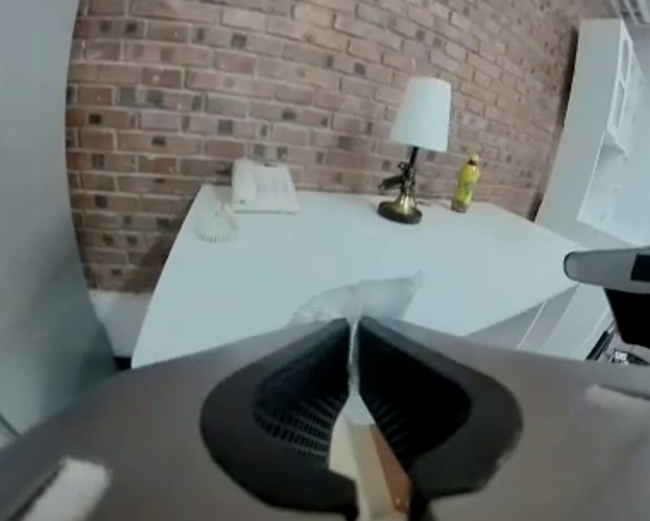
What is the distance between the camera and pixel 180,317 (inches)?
Looks like 11.8 in.
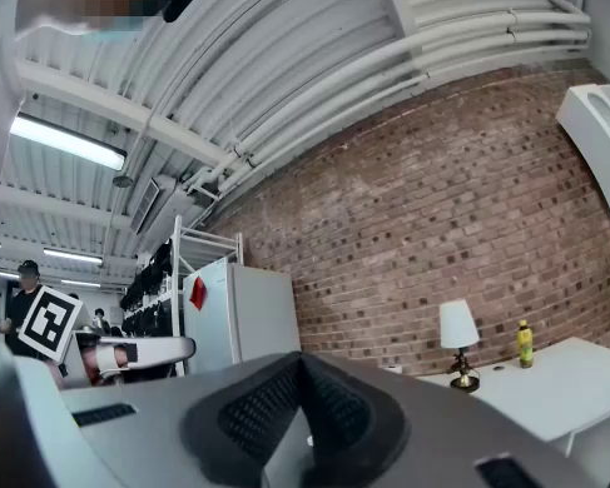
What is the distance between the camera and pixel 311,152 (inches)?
Looks like 62.6 in.
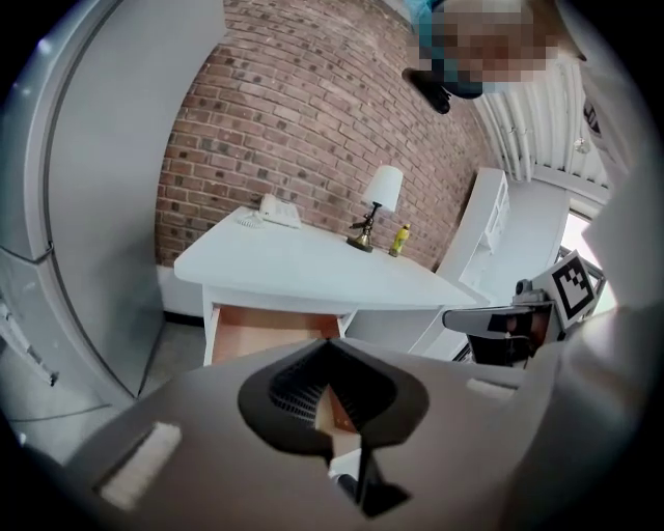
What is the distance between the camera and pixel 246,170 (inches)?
Looks like 22.6 in.
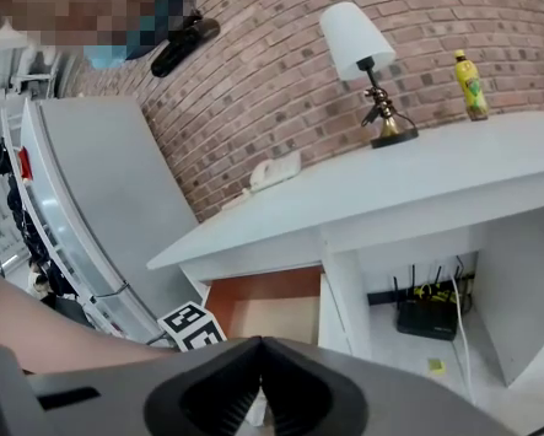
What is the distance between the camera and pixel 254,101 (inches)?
Looks like 27.9 in.
